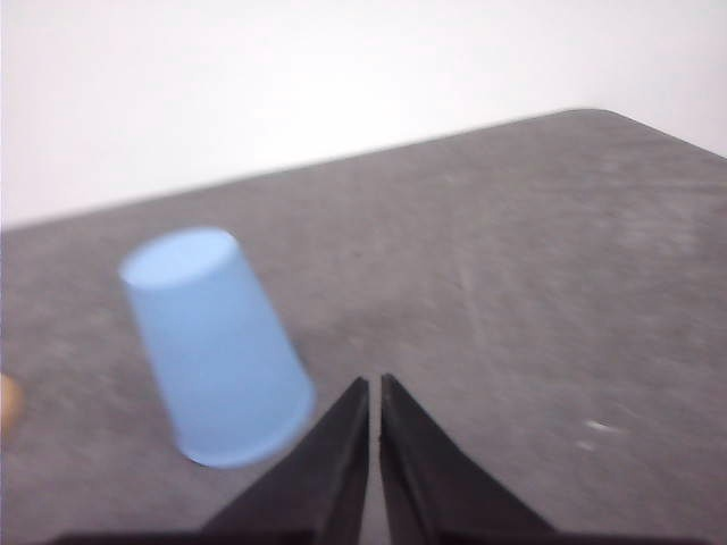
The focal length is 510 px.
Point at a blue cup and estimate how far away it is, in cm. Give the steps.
Position in the image: (235, 388)
Opposite edges: (182, 230), (258, 457)
Apparent size = sqrt((258 - 182)**2 + (457 - 230)**2) = 239 px
True size ~ 13.1 cm
Distance from the camera = focal length * true size / apparent size = 510 * 13.1 / 239 = 28.0 cm
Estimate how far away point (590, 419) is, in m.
0.264
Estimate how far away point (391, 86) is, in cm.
67.4
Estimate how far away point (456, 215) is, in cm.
49.8
